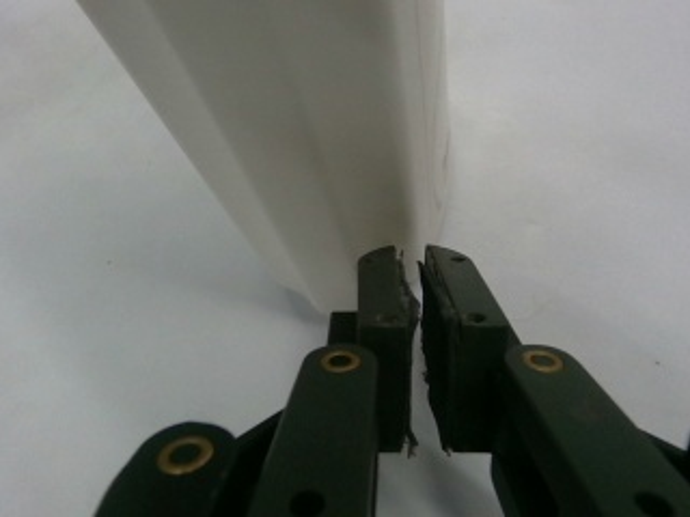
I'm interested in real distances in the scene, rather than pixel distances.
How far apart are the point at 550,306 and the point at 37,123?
206 mm

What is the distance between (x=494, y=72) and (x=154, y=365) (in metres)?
0.14

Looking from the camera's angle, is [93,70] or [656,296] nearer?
[656,296]

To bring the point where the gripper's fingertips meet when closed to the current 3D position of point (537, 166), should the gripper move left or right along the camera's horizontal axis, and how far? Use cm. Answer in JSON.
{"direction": "right", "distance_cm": 4.3}

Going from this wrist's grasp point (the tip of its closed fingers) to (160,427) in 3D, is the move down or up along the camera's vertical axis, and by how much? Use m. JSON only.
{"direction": "down", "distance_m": 0.035}

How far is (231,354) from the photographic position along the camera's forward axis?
0.13 metres

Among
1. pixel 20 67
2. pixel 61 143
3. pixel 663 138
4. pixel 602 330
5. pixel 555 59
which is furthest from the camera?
pixel 20 67

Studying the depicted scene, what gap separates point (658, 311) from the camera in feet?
0.36

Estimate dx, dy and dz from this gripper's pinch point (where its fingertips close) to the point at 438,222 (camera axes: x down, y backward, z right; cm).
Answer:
(-1.8, -1.7, 1.1)

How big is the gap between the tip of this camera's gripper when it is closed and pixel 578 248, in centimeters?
5.0

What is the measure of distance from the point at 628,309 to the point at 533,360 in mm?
59

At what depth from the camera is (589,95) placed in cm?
14.5

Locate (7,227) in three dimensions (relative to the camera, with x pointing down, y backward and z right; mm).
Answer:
(-11, -171, -119)

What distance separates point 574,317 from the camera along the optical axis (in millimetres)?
114

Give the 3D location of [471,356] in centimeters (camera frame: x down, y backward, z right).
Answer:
(1.6, -7.3, 2.0)

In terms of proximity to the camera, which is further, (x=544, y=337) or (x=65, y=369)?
(x=65, y=369)

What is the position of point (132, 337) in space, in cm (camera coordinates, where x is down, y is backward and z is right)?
(2.3, -13.8, -6.1)

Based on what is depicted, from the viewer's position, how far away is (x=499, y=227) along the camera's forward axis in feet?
0.43

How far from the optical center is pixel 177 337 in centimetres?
13.4

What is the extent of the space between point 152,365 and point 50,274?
2.13 inches

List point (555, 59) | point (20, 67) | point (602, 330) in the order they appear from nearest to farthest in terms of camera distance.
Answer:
point (602, 330)
point (555, 59)
point (20, 67)

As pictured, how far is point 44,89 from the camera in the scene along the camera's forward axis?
8.14 inches

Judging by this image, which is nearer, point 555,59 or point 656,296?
point 656,296

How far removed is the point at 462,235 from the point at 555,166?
36 mm

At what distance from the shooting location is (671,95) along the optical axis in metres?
0.14

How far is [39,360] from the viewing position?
140mm
